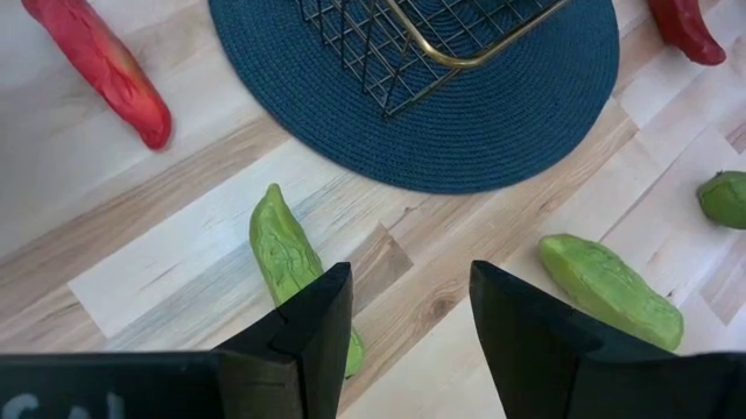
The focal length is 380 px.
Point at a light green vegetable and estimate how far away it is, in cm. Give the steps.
Location: (607, 289)
Edge pixels: (549, 236), (674, 348)
Size in the image = sqrt((674 - 549)^2 + (348 - 236)^2) = 168 px
Real size ≈ 12.0 cm
Distance from the camera = focal length * real size / size in the image = 380 * 12.0 / 168 = 27.1 cm
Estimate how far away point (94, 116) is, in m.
0.26
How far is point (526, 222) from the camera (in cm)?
31.1
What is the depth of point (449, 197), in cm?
30.1
